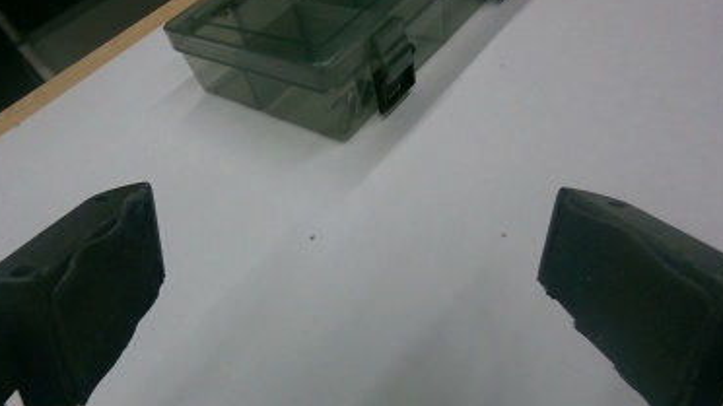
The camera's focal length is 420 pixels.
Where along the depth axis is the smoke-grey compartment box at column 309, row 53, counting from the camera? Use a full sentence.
The camera sees the smoke-grey compartment box at column 309, row 53 at a depth of 19 cm.
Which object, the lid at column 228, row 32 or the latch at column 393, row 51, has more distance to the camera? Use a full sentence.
Between the lid at column 228, row 32 and the latch at column 393, row 51, the greater distance from the camera belongs to the lid.
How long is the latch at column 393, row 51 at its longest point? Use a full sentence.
The longest measurement of the latch at column 393, row 51 is around 4 cm.
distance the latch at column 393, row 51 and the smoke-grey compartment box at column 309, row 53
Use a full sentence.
Taking depth into account, the latch at column 393, row 51 and the smoke-grey compartment box at column 309, row 53 are 4 cm apart.
